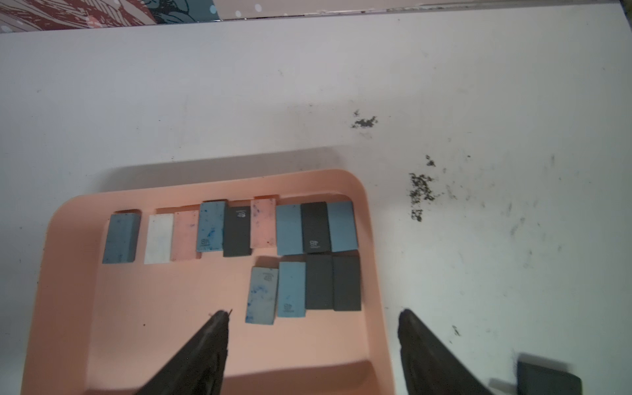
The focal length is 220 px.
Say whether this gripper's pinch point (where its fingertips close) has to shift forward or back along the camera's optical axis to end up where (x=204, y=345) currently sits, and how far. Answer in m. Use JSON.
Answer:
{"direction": "back", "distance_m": 0.021}

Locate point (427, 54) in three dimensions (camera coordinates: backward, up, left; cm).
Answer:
(-26.6, 15.7, -13.5)

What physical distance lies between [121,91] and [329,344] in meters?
0.344

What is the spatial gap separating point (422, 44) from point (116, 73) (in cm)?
37.1

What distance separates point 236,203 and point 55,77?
273 millimetres

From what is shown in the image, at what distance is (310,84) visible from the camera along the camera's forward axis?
25.9cm

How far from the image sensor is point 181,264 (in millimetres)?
215

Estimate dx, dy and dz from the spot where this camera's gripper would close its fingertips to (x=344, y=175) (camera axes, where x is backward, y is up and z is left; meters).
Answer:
(-0.100, 0.067, -0.026)

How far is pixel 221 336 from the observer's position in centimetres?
8.7

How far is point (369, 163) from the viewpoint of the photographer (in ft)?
0.779

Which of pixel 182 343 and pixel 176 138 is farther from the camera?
pixel 176 138

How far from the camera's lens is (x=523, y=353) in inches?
7.80

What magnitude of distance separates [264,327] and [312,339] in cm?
4.5

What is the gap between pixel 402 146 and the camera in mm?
241

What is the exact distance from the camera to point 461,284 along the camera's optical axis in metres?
0.211

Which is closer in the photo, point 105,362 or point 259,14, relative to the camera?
point 105,362

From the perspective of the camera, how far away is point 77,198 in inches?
7.48

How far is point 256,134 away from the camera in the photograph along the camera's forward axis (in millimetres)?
246

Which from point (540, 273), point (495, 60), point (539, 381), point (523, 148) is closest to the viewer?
point (539, 381)

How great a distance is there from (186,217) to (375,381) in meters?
0.217

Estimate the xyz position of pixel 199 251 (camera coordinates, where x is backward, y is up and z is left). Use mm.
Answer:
(-208, -49, 107)

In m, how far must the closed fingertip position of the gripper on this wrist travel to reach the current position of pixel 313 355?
0.132

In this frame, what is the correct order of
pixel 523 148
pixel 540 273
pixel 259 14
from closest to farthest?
pixel 540 273
pixel 523 148
pixel 259 14

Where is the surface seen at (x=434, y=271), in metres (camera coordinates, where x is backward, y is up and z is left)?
(-0.214, -0.068, -0.116)

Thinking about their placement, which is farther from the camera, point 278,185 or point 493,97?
point 493,97

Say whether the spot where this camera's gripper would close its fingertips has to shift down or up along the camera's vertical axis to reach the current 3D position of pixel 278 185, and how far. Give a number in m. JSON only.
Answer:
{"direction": "up", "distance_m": 0.059}

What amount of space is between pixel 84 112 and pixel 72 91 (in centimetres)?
3.3
